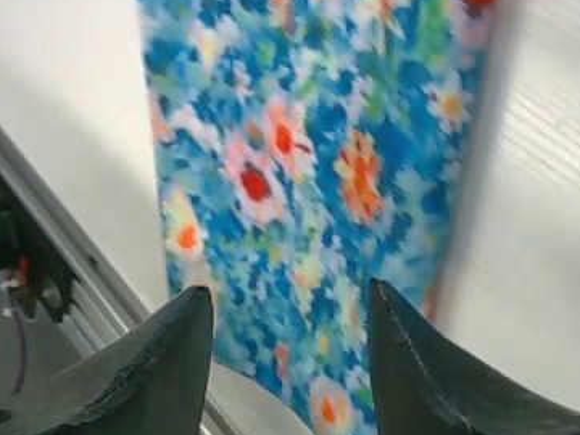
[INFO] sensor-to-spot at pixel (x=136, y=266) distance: 0.48 meters
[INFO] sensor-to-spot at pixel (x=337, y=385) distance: 0.31 meters
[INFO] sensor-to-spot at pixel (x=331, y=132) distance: 0.29 meters
